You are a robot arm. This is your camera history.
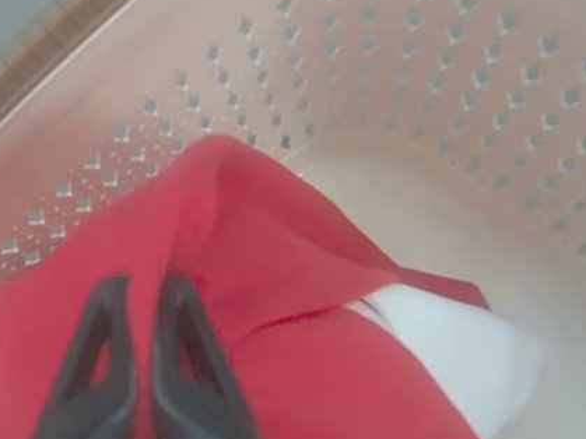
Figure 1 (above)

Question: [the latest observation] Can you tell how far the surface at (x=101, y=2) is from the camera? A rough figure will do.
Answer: around 186mm

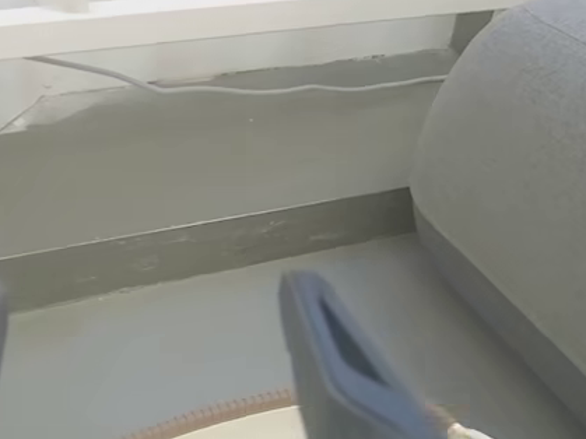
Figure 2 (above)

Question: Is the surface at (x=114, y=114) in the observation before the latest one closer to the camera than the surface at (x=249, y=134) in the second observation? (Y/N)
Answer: Y

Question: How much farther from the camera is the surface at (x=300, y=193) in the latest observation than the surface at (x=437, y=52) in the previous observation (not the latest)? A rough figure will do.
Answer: 628mm

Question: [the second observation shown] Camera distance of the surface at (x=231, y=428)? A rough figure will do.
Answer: around 492mm

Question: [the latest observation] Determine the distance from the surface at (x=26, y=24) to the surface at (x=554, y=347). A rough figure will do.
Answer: around 612mm

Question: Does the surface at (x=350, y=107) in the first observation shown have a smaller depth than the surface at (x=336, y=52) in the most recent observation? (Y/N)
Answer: Y

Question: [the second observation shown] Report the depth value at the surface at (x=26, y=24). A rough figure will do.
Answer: around 693mm

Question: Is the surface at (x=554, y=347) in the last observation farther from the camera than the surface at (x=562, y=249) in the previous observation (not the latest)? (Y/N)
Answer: Y

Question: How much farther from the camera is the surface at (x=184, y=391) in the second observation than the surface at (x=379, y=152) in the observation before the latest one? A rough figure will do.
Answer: 372mm

